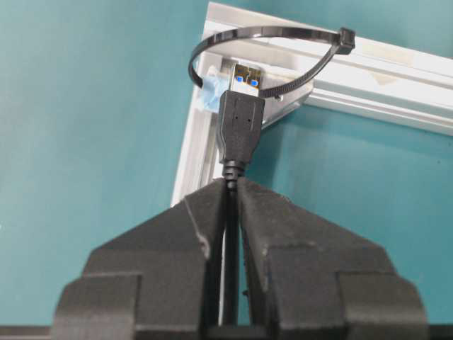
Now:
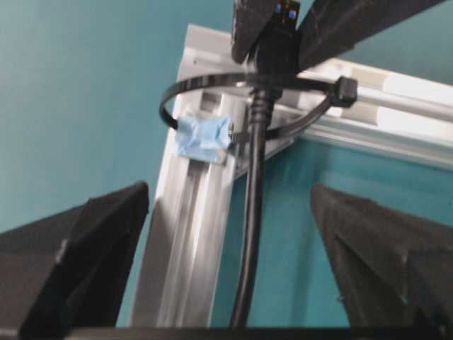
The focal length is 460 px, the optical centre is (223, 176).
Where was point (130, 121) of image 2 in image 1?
[156, 88]
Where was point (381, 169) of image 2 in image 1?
[376, 130]
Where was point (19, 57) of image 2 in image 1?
[57, 34]
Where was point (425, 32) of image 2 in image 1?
[414, 13]
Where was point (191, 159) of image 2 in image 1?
[213, 114]
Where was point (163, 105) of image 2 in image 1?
[191, 63]
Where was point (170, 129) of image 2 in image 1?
[195, 87]
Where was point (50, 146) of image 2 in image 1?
[87, 109]
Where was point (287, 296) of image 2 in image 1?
hidden
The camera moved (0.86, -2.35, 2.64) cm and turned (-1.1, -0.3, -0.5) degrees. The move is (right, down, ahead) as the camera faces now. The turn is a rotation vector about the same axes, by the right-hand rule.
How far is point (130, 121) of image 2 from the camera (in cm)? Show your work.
Match in image 1: (156, 88)
Lens distortion: small
With the camera's turn undone = (156, 88) rotated by (1.1, 0.3, 0.5) degrees = (159, 78)
Parallax in y = 78 - 121 = -43 px
Pixels from centre = 78 - 176 = -98 px
Depth = (focal length * move down - pixels from centre * move ahead) / parallax = (460 * (-2.35) - (-98) * 2.64) / (-43) = (-1081 - (-258.72)) / (-43) = -822.28 / (-43) = 19.1 cm
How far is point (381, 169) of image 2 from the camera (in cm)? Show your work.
Match in image 1: (376, 130)
Lens distortion: small
With the camera's turn undone = (376, 130) rotated by (1.1, 0.3, 0.5) degrees = (379, 122)
Parallax in y = 122 - 169 = -47 px
Pixels from centre = 122 - 176 = -54 px
Depth = (focal length * move down - pixels from centre * move ahead) / parallax = (460 * (-2.35) - (-54) * 2.64) / (-47) = (-1081 - (-142.56)) / (-47) = -938.44 / (-47) = 20.0 cm
